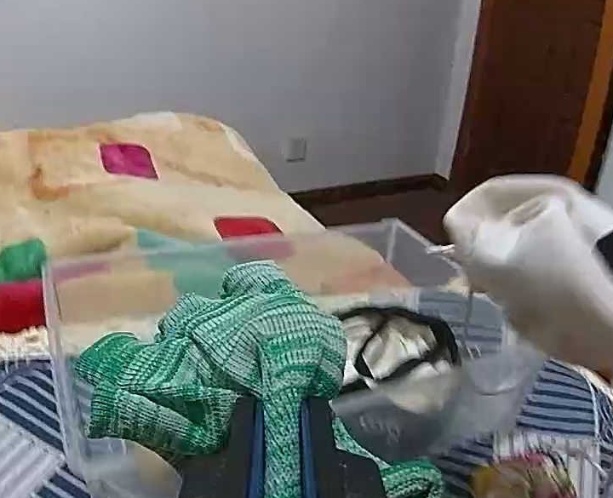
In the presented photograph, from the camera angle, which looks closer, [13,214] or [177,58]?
[13,214]

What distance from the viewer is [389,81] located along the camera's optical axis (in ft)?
6.866

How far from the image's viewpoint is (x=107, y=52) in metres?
1.393

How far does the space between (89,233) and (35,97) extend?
1.002 metres

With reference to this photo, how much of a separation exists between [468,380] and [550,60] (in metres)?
2.016

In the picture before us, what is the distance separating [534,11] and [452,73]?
1.725 ft

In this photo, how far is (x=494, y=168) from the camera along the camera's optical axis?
2.213 metres

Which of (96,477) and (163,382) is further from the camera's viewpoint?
(96,477)

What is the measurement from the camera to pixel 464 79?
7.379 feet

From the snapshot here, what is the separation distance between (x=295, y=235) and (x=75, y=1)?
1.319 metres

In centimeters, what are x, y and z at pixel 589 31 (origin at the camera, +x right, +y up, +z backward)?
(108.0, 84.1, -166.8)

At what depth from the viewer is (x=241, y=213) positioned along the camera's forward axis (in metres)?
0.718

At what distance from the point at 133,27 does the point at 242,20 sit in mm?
370

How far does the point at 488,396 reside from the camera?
27.0 centimetres

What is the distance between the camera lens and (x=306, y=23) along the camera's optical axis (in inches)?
68.68

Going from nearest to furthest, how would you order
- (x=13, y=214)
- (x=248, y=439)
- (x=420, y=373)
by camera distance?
1. (x=248, y=439)
2. (x=420, y=373)
3. (x=13, y=214)

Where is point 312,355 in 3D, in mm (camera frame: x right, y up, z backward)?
(2, -25, -121)

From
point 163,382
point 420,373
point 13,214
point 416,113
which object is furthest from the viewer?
point 416,113

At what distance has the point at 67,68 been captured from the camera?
1.344m

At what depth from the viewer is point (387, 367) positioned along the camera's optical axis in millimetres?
312

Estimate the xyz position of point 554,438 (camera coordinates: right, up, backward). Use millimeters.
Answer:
(163, -120, -297)

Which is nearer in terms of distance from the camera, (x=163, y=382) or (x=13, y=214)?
(x=163, y=382)

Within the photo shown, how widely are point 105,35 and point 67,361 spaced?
1.420 metres
